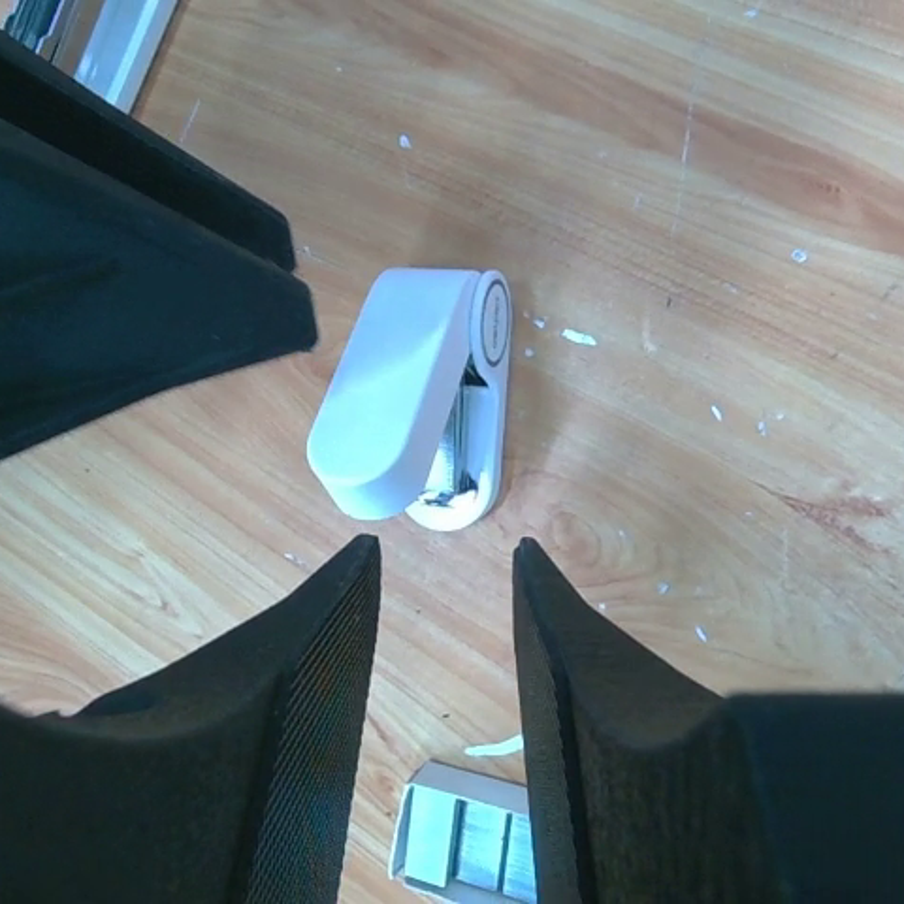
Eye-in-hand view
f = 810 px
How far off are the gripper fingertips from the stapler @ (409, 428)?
27mm.
